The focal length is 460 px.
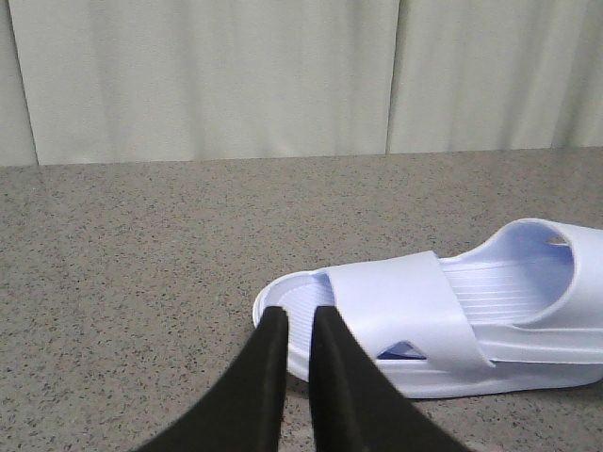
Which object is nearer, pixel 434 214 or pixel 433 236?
pixel 433 236

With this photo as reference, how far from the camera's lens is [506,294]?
32.0 cm

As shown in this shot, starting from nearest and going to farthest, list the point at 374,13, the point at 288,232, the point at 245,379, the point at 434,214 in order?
the point at 245,379 < the point at 288,232 < the point at 434,214 < the point at 374,13

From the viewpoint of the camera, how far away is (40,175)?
20.64 inches

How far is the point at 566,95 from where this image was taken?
2.180 ft

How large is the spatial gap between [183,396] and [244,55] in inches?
15.59

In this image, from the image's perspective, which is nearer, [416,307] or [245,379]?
[245,379]

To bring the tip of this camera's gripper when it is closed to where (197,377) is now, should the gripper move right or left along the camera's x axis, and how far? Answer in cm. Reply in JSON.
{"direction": "left", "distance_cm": 6.5}

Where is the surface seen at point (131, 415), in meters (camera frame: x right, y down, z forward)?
(-0.097, 0.118, 0.266)

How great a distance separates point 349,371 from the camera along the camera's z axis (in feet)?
0.272

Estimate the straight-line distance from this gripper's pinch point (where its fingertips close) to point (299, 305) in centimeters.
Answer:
18.9

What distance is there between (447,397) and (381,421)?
0.813ft

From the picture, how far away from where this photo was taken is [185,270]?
0.386m

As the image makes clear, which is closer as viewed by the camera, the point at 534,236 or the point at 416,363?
the point at 416,363

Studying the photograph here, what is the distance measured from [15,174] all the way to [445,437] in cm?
57.4

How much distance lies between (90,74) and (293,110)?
0.768ft

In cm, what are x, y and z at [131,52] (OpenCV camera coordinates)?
(-18.7, -17.0, 51.4)

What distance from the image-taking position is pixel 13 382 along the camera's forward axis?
28.1 cm

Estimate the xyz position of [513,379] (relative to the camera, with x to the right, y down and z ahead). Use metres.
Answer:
(0.129, 0.105, 0.286)

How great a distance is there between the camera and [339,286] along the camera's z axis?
0.983 feet

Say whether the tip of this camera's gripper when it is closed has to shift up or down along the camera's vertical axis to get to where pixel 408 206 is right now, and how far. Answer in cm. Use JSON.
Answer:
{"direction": "up", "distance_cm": 3.4}

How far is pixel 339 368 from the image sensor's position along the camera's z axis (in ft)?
0.276

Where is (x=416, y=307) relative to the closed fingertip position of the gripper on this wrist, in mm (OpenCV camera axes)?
(68, 26, 159)

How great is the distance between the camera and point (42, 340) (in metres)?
0.312

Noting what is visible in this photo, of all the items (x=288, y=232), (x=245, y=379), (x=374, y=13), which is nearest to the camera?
(x=245, y=379)

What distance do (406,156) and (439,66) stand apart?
122mm

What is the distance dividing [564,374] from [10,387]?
1.096ft
